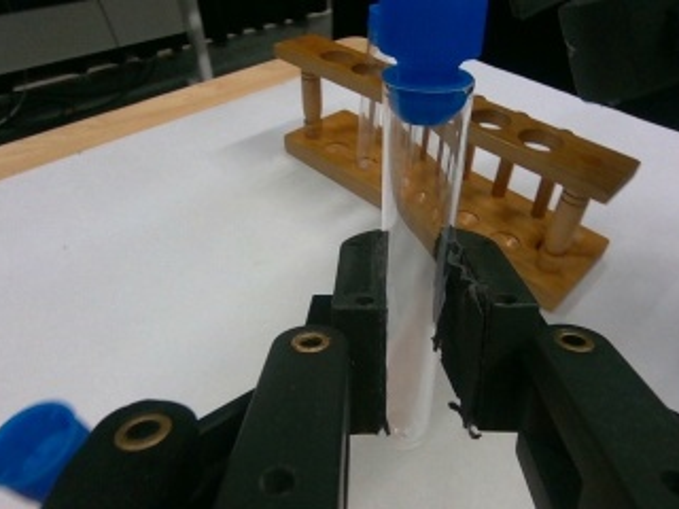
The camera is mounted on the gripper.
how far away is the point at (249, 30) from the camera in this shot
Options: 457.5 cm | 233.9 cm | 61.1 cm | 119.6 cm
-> 233.9 cm
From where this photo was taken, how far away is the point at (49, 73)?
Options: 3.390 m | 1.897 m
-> 1.897 m
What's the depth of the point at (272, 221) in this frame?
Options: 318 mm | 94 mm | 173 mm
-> 318 mm
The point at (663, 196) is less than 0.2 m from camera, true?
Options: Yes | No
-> No
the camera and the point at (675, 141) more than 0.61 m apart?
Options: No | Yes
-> No
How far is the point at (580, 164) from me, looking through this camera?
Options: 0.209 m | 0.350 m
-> 0.209 m
